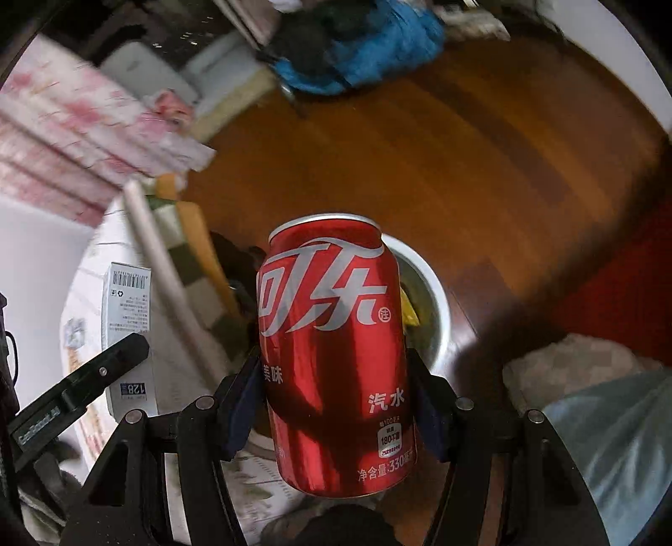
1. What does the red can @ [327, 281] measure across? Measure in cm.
5.4
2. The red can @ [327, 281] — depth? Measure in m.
0.089
